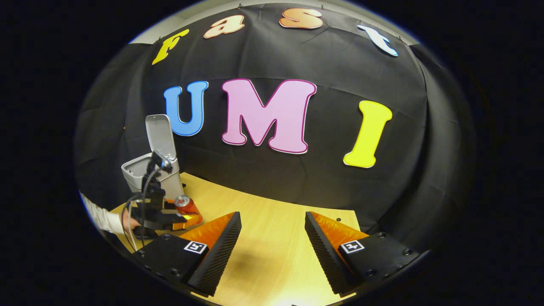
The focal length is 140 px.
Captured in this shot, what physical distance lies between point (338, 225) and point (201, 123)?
662mm

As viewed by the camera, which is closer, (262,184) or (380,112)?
(380,112)

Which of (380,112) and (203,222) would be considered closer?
(380,112)

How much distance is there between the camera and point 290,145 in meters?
0.533

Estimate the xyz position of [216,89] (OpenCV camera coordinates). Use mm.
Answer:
(-244, -329, 483)

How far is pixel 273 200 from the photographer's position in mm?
701

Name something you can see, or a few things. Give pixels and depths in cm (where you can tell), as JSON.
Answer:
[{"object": "bin", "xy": [171, 186], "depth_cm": 42.1}, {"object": "can", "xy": [185, 204]}]

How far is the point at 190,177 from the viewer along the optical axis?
78.5 cm

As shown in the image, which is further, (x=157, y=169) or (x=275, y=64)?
(x=275, y=64)

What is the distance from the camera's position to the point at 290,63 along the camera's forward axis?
39.6 cm

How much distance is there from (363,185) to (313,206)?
0.965 ft

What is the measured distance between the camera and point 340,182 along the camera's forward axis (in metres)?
0.563

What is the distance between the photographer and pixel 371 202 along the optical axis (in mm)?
567

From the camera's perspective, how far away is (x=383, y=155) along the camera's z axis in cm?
46.2

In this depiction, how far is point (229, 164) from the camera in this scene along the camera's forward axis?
64.3 centimetres

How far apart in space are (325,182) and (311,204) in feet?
0.570

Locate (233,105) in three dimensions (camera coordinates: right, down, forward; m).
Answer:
(-0.162, -0.238, 0.500)

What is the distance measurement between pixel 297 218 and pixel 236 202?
1.066 ft
